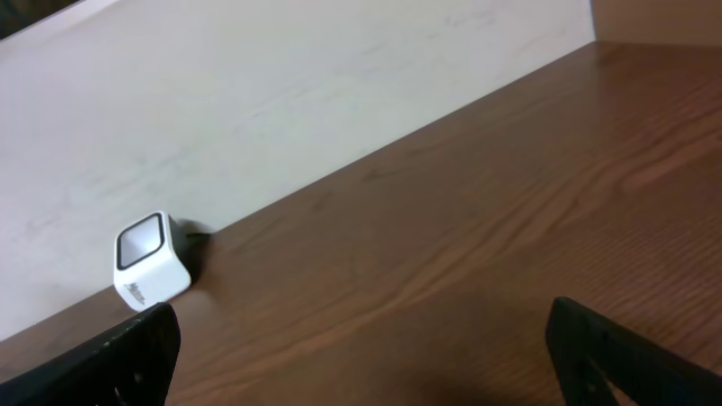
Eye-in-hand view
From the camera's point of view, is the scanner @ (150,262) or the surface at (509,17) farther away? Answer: surface at (509,17)
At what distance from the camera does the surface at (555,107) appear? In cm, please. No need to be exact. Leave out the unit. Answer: 49
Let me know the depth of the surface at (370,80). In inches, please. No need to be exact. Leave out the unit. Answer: 23
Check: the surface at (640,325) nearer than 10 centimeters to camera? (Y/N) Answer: N.
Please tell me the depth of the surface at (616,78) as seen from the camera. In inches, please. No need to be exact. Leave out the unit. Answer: 19
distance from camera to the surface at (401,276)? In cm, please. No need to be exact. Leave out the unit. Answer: 35
